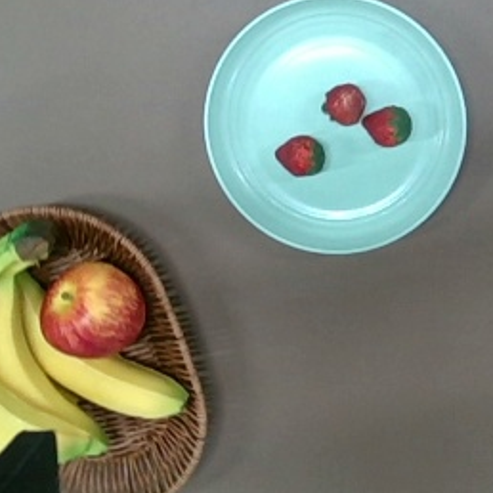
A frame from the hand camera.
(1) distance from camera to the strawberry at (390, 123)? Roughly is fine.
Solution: 54 cm.
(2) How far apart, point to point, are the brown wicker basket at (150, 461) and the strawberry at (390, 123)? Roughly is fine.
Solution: 36 cm.
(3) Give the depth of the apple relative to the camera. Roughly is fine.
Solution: 55 cm.
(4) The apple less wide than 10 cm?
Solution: Yes.
